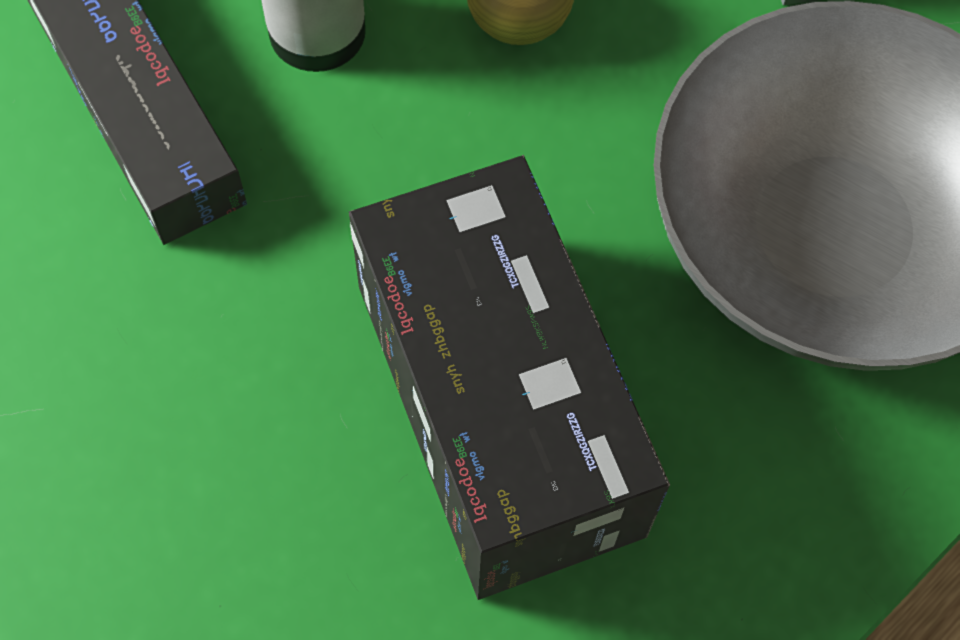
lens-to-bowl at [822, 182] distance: 31.1 inches
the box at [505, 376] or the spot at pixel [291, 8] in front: the box at [505, 376]
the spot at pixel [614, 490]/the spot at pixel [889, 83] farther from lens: the spot at pixel [889, 83]
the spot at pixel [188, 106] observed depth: 30.0 inches
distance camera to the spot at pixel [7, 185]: 30.9 inches
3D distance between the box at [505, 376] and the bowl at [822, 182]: 9.1 inches
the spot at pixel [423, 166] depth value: 31.2 inches
